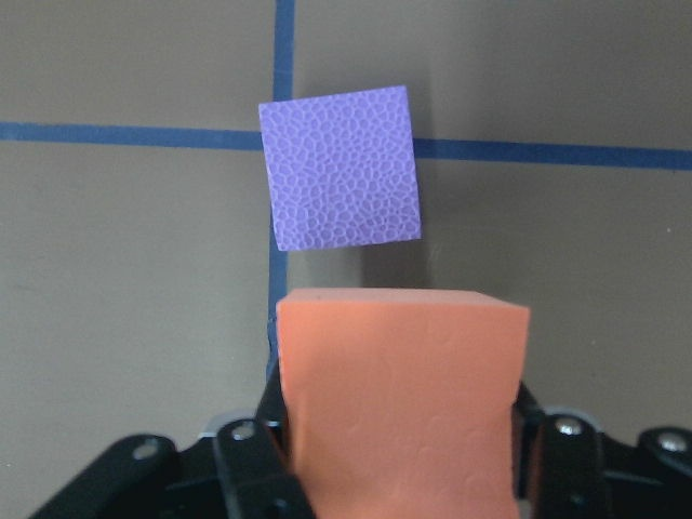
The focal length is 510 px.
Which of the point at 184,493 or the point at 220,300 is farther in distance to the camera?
the point at 220,300

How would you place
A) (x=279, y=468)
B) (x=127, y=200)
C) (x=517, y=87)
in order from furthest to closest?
1. (x=127, y=200)
2. (x=517, y=87)
3. (x=279, y=468)

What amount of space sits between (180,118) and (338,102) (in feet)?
0.329

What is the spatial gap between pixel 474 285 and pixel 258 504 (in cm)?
17.1

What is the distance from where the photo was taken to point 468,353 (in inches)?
4.74

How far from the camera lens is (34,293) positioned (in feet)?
0.826

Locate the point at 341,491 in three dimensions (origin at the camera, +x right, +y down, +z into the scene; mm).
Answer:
(-3, 56, 121)

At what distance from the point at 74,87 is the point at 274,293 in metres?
0.136

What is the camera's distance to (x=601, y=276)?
0.229 m

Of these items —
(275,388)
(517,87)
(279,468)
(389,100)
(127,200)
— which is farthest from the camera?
(127,200)

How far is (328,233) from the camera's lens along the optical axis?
0.588 feet

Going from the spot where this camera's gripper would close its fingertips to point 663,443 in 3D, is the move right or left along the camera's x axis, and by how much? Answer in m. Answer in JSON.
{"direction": "right", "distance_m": 0.050}

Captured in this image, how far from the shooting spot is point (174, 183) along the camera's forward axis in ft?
0.786

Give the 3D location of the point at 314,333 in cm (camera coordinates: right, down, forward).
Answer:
(-1.0, 1.8, 12.1)

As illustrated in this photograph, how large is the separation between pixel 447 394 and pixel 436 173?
13.0cm

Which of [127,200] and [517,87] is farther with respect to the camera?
[127,200]

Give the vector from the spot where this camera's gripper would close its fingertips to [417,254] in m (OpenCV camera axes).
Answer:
(0.018, -0.040, 0.075)

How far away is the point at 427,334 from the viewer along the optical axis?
120 mm

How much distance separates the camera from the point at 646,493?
0.314ft

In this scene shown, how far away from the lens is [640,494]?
0.317 feet

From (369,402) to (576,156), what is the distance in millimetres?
161

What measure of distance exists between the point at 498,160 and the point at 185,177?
0.145 m

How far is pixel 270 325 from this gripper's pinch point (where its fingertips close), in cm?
10.0

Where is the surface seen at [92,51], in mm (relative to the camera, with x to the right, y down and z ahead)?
(-123, -97, 236)

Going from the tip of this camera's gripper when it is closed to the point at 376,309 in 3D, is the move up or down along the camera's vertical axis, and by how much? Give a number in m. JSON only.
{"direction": "up", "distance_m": 0.026}

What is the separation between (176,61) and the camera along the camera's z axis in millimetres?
233

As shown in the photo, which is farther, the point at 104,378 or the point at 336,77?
the point at 104,378
